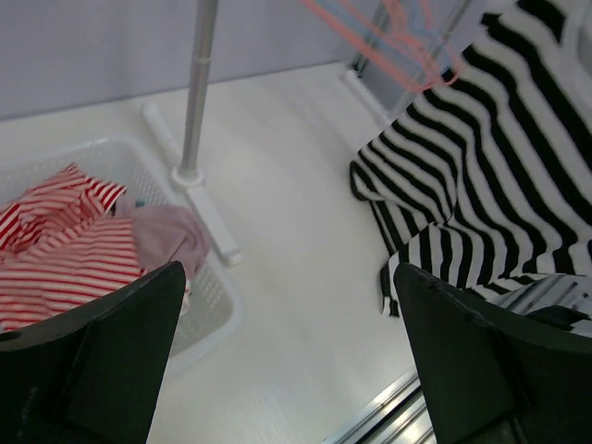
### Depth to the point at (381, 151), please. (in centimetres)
69.0cm

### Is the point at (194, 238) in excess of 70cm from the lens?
no

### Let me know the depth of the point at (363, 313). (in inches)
23.8in

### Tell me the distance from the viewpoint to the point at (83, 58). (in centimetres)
60.4cm

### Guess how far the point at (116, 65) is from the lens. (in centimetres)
64.7cm

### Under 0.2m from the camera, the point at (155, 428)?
no

